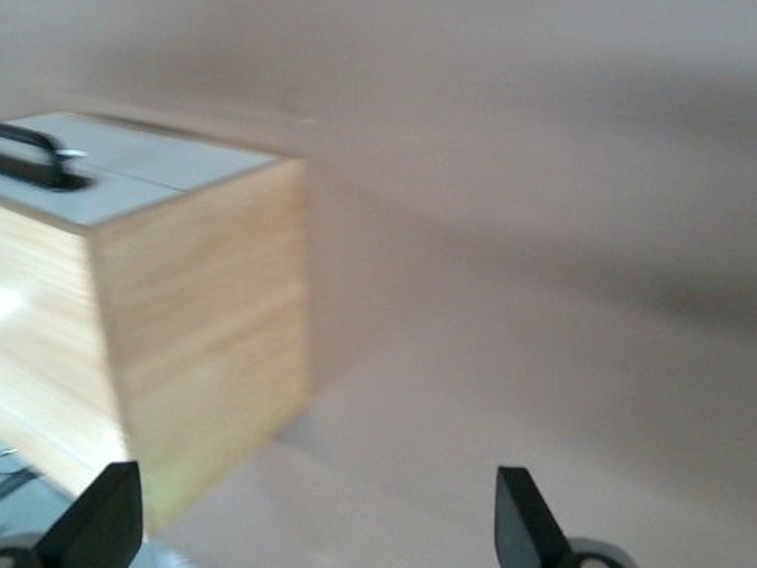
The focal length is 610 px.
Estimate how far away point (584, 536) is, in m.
0.478
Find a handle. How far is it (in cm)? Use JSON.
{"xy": [53, 177], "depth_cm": 41.3}
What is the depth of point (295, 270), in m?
0.541
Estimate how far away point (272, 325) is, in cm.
53.7
